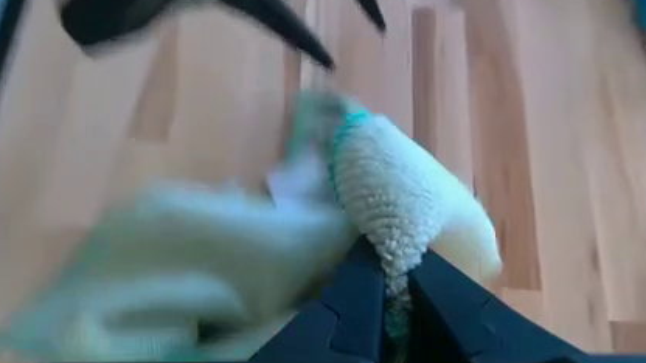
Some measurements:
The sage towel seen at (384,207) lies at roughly 0.100 meters from the camera.
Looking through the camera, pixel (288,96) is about 0.388 meters away.
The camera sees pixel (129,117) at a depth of 0.381 meters.
